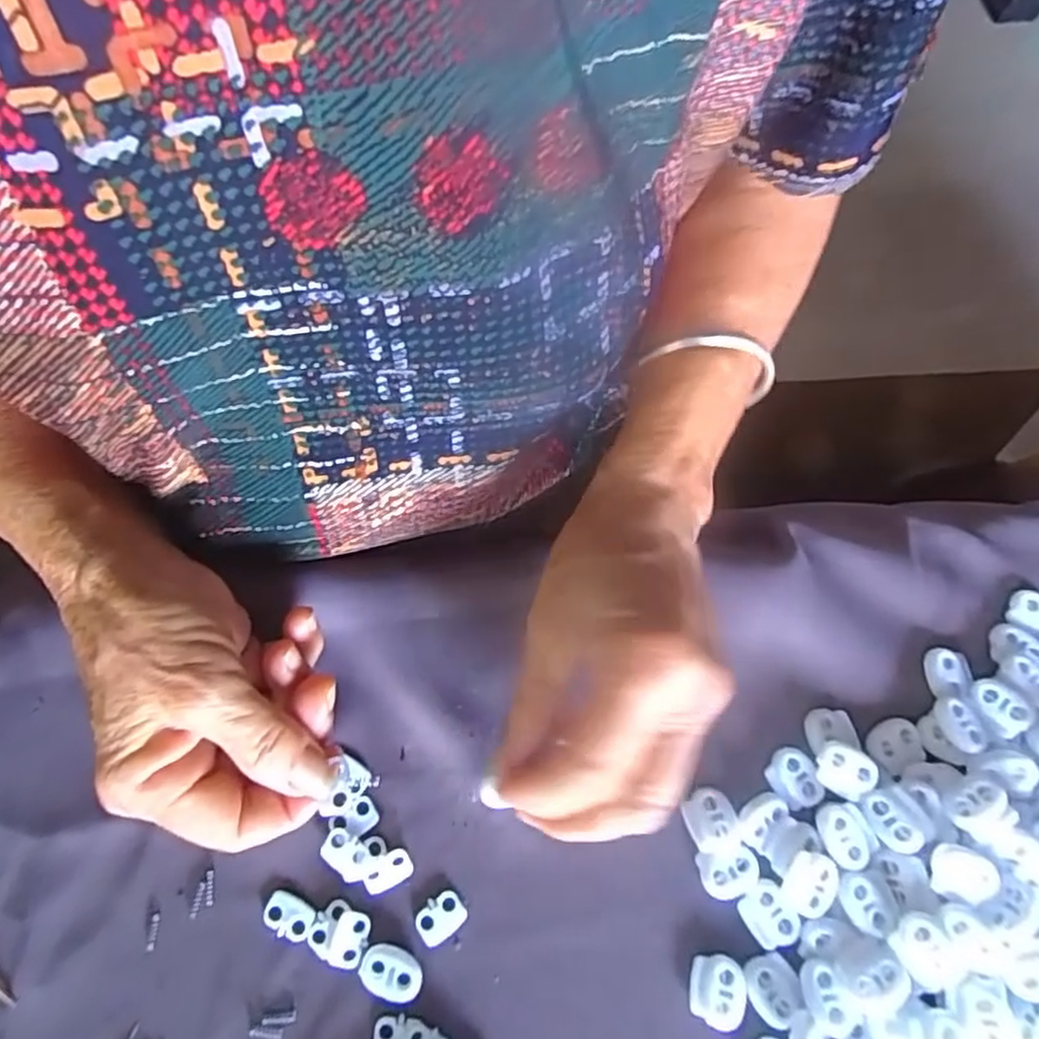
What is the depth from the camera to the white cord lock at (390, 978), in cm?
25.0
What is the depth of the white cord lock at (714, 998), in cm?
24.9
